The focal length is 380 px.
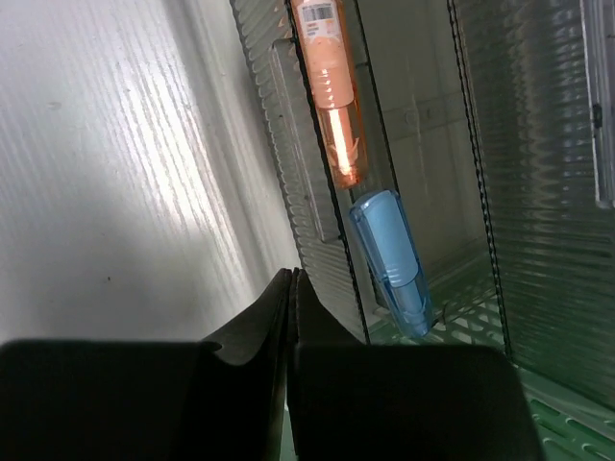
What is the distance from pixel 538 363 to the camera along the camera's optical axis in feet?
0.535

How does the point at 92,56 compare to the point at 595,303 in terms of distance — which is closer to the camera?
the point at 595,303

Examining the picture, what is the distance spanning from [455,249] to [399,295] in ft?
0.402

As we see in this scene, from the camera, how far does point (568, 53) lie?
4.26 inches

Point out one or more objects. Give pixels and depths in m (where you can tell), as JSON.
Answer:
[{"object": "bottom drawer", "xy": [289, 145]}, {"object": "orange highlighter", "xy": [332, 85], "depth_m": 0.163}]

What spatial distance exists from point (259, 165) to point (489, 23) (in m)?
0.140

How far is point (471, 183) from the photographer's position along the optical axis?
0.968 feet

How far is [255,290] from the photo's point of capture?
0.236 meters

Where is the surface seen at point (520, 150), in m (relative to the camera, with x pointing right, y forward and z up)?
(0.076, 0.133, 0.031)

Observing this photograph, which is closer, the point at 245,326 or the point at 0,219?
the point at 245,326

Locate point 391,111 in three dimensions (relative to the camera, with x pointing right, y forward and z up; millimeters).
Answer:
(57, 255, 85)

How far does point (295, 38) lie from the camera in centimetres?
15.5

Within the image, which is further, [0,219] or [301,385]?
[0,219]

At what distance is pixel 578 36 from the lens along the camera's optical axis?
0.344 ft

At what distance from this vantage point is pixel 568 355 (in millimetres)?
148

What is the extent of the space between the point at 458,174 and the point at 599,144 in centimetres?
18.8

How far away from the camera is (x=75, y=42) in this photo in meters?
0.182

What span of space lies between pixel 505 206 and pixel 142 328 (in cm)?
19.2
